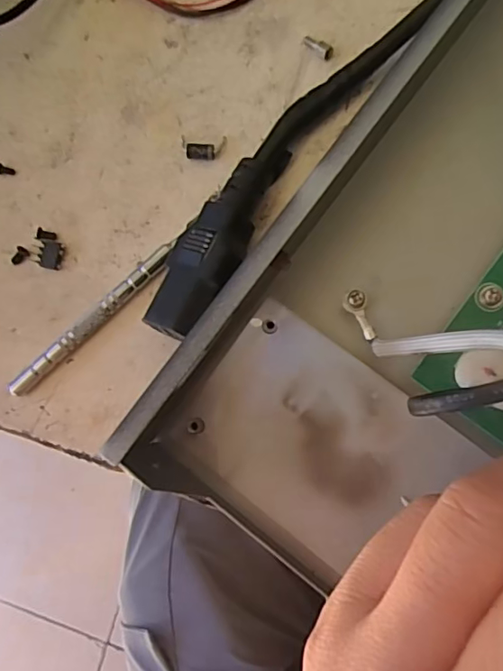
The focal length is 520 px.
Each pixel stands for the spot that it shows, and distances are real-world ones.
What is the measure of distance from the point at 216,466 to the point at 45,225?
0.101 meters

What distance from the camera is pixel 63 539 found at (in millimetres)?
936

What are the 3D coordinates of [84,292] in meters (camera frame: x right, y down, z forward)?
(-0.057, -0.015, 0.178)

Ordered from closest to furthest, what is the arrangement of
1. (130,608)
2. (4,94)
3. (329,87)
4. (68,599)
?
(329,87), (4,94), (130,608), (68,599)

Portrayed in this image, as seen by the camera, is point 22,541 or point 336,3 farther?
point 22,541

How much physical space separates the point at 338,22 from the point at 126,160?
8.8 centimetres

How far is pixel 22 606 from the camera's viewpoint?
902 mm

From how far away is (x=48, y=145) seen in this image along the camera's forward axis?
185 millimetres

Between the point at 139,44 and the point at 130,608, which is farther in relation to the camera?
the point at 130,608

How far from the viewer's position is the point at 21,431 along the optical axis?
0.172m

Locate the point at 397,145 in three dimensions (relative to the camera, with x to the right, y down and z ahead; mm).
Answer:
(49, -64, 175)

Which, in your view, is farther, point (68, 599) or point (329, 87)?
point (68, 599)

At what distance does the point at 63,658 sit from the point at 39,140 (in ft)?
3.185

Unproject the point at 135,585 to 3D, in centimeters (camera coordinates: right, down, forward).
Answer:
(-9.6, 20.8, 43.2)

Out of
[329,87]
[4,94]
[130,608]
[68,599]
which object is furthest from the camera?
[68,599]

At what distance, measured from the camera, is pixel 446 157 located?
0.173 m

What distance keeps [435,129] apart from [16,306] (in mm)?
154

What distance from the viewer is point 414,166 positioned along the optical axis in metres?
0.174

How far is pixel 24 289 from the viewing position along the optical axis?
0.179 m

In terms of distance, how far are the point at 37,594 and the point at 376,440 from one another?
95.2 cm

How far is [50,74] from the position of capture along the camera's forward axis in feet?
0.620

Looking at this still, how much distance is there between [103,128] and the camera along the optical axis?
0.184 meters
